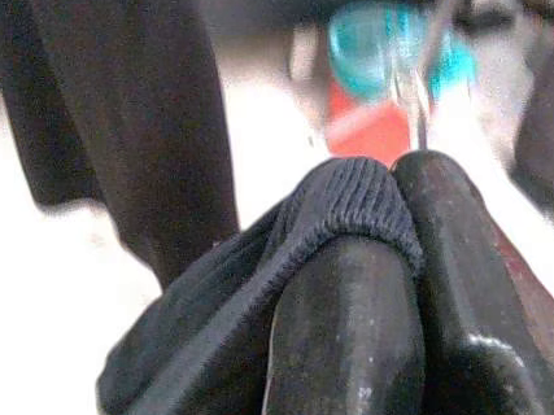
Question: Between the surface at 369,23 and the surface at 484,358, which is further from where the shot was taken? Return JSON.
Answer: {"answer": "surface at 369,23"}

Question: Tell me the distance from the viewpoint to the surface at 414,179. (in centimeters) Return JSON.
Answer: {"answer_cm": 8.2}

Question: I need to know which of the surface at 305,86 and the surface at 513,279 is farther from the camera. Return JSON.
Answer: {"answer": "surface at 305,86"}

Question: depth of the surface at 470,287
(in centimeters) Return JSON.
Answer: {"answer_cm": 6.0}

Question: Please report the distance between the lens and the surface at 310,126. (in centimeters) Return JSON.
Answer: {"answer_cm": 117.7}

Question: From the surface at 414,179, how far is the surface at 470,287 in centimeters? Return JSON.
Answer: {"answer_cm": 2.6}

